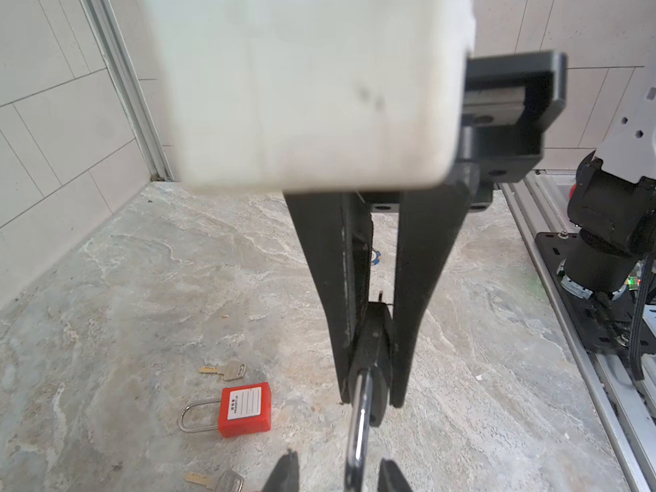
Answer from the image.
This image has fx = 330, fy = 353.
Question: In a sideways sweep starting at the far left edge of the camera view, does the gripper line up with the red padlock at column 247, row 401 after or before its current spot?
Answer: Before

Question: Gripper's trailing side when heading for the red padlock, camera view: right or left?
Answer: Right

